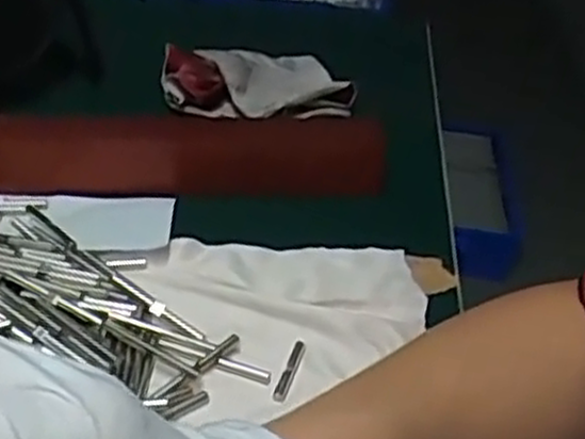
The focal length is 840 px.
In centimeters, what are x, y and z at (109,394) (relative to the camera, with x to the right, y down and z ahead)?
(-4.4, 4.2, 20.2)

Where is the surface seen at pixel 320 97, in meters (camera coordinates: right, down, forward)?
(0.018, -0.078, 0.542)

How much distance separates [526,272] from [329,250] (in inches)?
50.80

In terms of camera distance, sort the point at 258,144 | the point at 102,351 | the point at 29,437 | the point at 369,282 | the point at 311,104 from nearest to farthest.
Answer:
the point at 29,437 < the point at 102,351 < the point at 369,282 < the point at 258,144 < the point at 311,104

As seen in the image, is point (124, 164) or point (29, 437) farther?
point (124, 164)

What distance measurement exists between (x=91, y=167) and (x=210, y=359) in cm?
15.0

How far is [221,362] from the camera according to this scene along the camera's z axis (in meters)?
0.380

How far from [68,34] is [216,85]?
0.365 ft

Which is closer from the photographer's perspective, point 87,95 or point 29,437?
point 29,437

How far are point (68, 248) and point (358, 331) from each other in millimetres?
149

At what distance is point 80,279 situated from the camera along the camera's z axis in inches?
15.73

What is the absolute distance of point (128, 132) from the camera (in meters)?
0.461

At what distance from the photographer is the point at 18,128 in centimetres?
45.5

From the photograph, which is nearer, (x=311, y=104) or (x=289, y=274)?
(x=289, y=274)

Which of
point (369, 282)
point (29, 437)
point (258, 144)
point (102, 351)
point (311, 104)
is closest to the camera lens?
point (29, 437)

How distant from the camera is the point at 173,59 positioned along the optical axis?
0.550 metres

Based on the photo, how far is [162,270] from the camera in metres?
0.426

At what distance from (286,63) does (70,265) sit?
0.850ft

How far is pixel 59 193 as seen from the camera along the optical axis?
0.470 meters

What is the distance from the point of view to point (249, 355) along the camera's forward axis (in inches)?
15.34

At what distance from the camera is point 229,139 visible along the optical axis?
47.3cm

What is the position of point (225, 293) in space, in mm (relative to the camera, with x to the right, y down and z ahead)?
(-33, 36, 413)

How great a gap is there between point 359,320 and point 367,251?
55 millimetres
